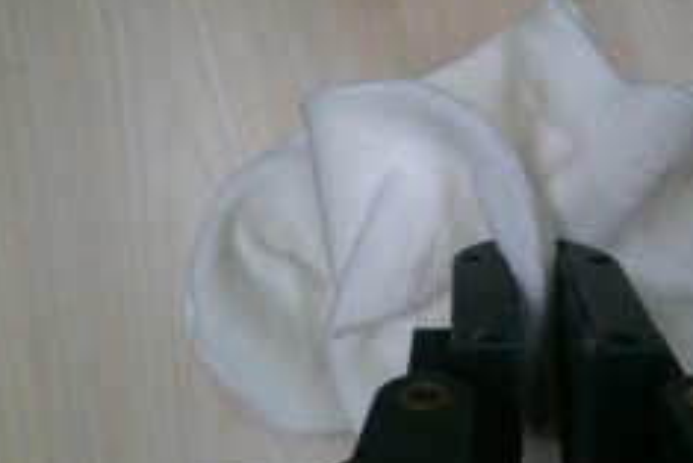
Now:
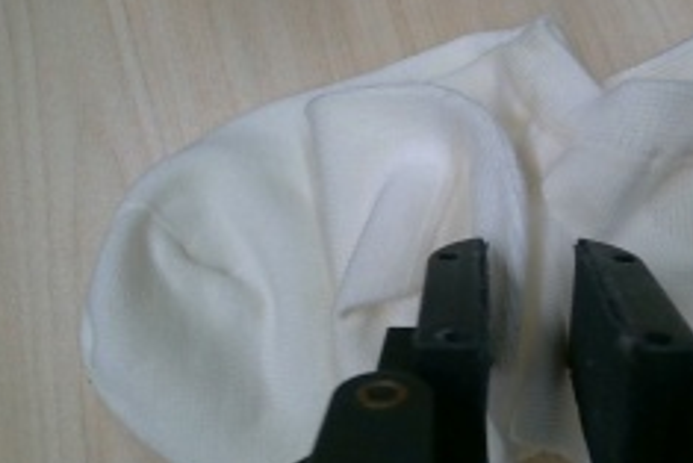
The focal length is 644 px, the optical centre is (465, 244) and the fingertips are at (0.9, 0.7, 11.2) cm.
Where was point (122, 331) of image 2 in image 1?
[216, 307]
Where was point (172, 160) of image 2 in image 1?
[254, 167]
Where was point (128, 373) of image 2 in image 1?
[222, 340]
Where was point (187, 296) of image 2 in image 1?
[265, 280]
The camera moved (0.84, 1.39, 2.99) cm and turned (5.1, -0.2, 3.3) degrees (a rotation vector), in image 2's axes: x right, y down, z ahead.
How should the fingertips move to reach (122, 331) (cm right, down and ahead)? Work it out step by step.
In image 1: (216, 307)
Lens distortion: small
Corrected for the turn = (216, 307) rotated by (-5.1, 0.2, -3.3) degrees = (221, 380)
Parallax in x = 221 - 122 = 99 px
Pixels from centre = 221 - 465 = -244 px
Depth = (focal length · move right - pixels from centre · move ahead) / parallax = (644 · 0.84 - (-244) · 2.99) / 99 = (540.96 - (-729.56)) / 99 = 1270.52 / 99 = 12.8 cm
Right of the camera = (x - centre x) · depth / focal length = (122 - 465) · 12.8 / 644 = -6.8 cm
Down from the camera = (y - centre y) · depth / focal length = (331 - 244) · 12.8 / 644 = 1.7 cm
Offset = (right, down, depth) - fingertips = (-6.8, 1.7, 12.8) - (0.9, 0.7, 11.2) = (-7.7, 1.0, 1.6) cm
If I closed now, would that point be between the fingertips? no
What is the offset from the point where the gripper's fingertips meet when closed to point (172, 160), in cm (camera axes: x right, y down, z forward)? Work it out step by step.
In image 1: (254, 167)
Lens distortion: small
Corrected for the turn = (254, 167) rotated by (-5.1, 0.2, -3.3) degrees = (255, 237)
Parallax in x = 255 - 172 = 83 px
Pixels from centre = 255 - 465 = -210 px
Depth = (focal length · move right - pixels from centre · move ahead) / parallax = (644 · 0.84 - (-210) · 2.99) / 83 = (540.96 - (-627.9)) / 83 = 1168.86 / 83 = 14.1 cm
Right of the camera = (x - centre x) · depth / focal length = (172 - 465) · 14.1 / 644 = -6.4 cm
Down from the camera = (y - centre y) · depth / focal length = (160 - 244) · 14.1 / 644 = -1.8 cm
Offset = (right, down, depth) - fingertips = (-6.4, -1.8, 14.1) - (0.9, 0.7, 11.2) = (-7.3, -2.5, 2.9) cm
If I closed now, would that point be between the fingertips? no
